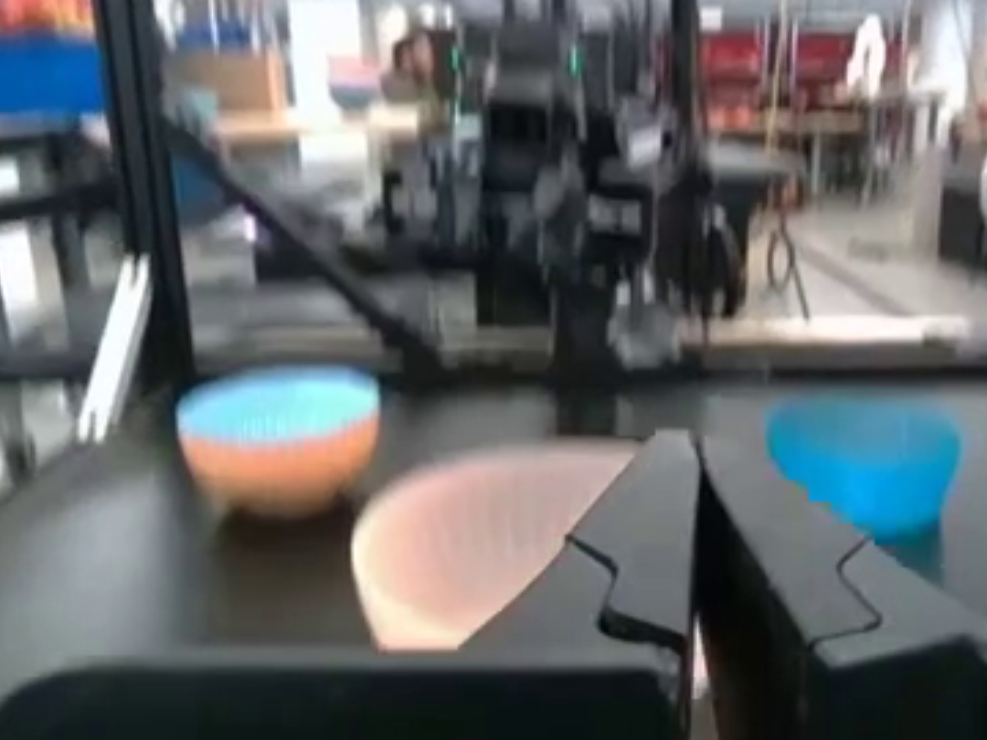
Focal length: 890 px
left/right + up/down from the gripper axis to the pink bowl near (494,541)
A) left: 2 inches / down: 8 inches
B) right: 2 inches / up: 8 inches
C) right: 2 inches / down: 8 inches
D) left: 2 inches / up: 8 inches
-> A) left: 2 inches / down: 8 inches
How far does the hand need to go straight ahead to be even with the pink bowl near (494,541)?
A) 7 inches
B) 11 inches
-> B) 11 inches
